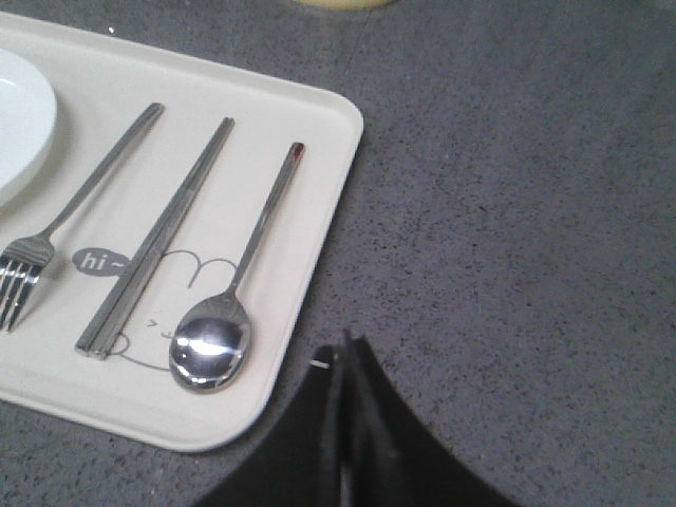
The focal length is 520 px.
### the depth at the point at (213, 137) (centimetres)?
35.3 centimetres

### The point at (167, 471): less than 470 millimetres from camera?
yes

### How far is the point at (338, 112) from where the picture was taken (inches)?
14.9 inches

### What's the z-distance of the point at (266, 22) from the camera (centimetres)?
45.6 centimetres

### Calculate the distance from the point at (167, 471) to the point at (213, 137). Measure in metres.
0.212 metres

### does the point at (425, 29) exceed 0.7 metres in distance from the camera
no

